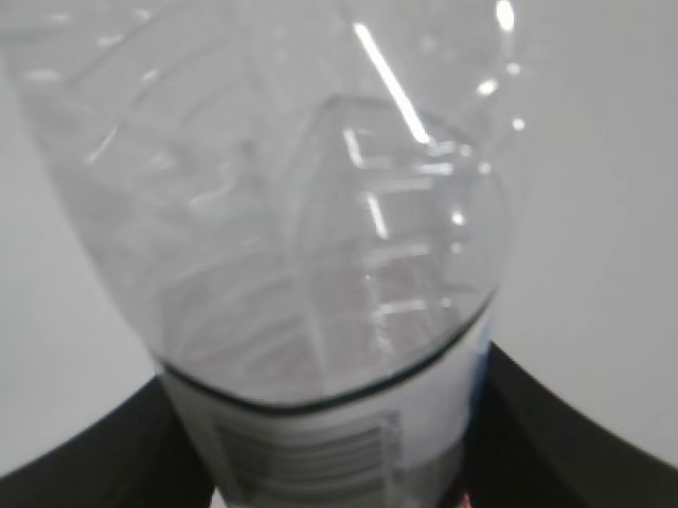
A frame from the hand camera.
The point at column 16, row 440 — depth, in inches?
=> 11.6 in
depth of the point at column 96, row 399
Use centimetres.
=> 30.6 cm
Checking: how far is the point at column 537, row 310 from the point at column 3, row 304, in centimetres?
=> 30.8 cm
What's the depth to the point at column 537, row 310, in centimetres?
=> 29.7 cm
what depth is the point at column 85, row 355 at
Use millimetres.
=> 313 mm
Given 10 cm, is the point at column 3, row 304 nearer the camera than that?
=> No
